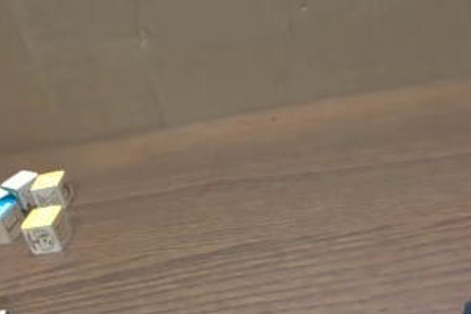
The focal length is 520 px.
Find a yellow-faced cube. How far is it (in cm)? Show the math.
Pixel: (48, 225)
Edges: (23, 234), (69, 226)
Size in the image = √((69 − 23)² + (234 − 226)²) = 47 px
Actual size ≈ 4.1 cm
Depth = focal length × actual size ÷ size in the image = 520 × 4.1 ÷ 47 = 45.4 cm
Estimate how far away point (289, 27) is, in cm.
58.9
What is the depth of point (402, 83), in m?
0.60
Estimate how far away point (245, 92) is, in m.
0.63
